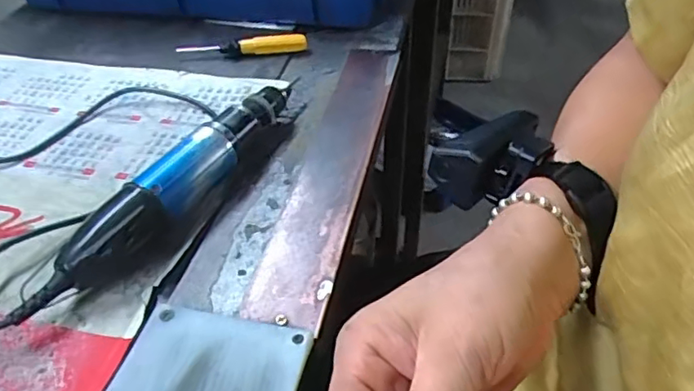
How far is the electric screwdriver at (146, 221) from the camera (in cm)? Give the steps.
Edge pixels: (1, 328), (288, 87)
Actual span across the view: about 25.3 cm
Span in the image = sqrt((288 - 1)^2 + (328 - 87)^2) = 375 px
Focal length: about 570 px
Depth = focal length * actual span / span in the image = 570 * 25.3 / 375 = 38.5 cm
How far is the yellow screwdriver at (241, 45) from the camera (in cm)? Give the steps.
Edge pixels: (176, 52), (308, 42)
Actual span across the view: about 12.8 cm
Span in the image = sqrt((308 - 176)^2 + (52 - 42)^2) = 132 px
Depth = focal length * actual span / span in the image = 570 * 12.8 / 132 = 55.3 cm
